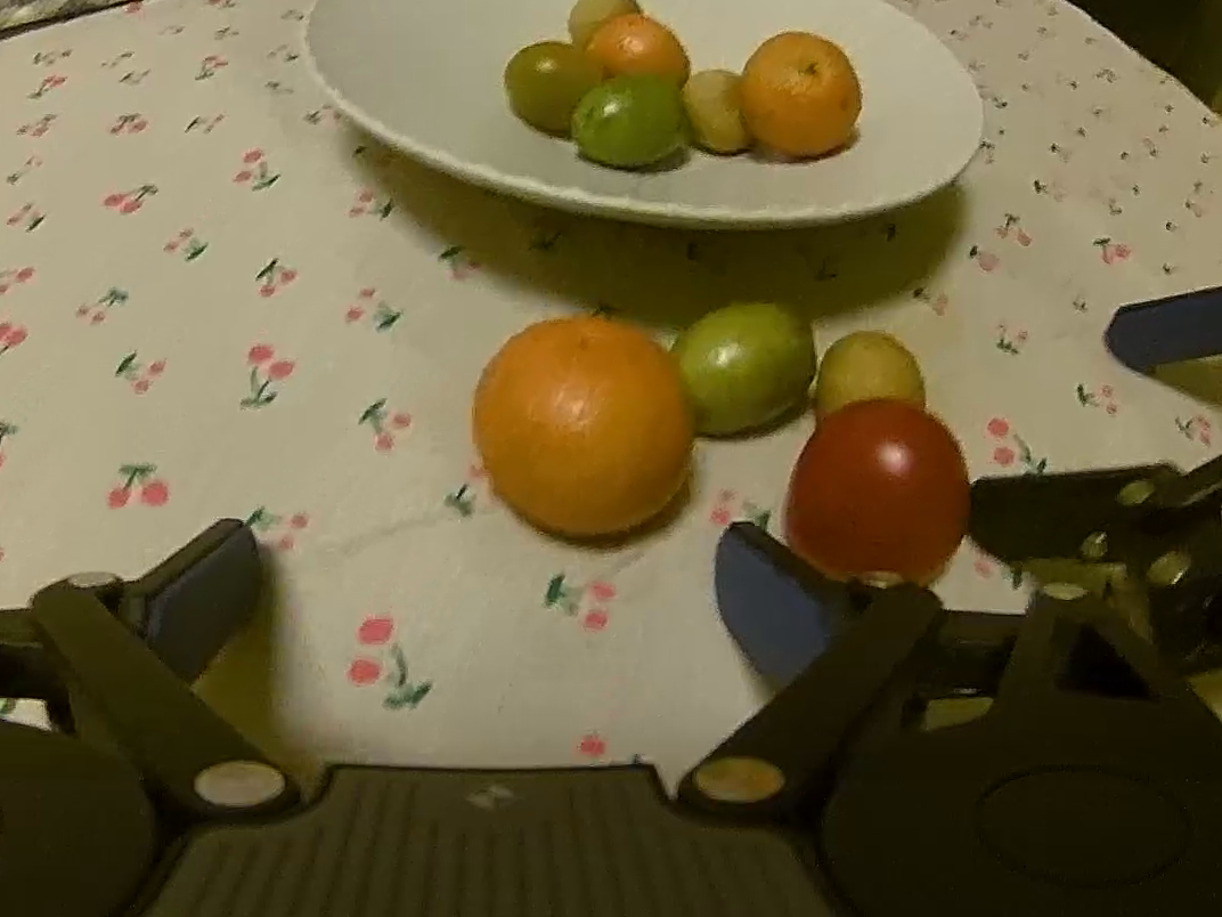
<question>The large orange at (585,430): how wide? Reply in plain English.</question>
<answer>The large orange at (585,430): about 0.039 metres.</answer>
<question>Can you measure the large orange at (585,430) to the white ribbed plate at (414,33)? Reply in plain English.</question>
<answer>Around 0.175 metres.</answer>
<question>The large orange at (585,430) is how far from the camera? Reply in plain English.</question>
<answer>Looks like 0.144 metres.</answer>
